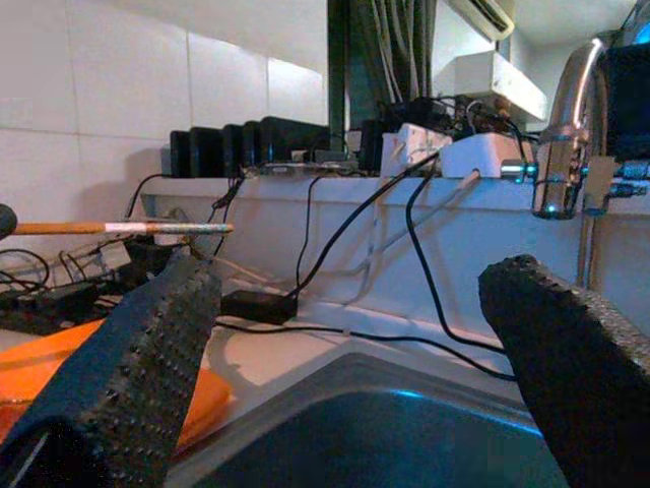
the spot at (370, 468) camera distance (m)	0.453
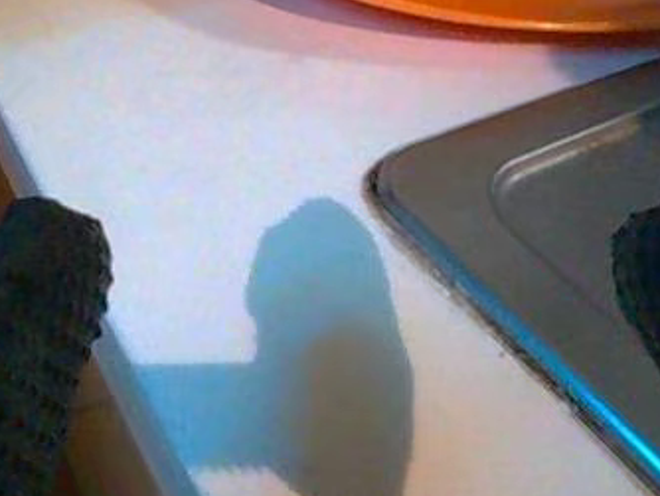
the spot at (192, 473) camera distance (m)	0.144
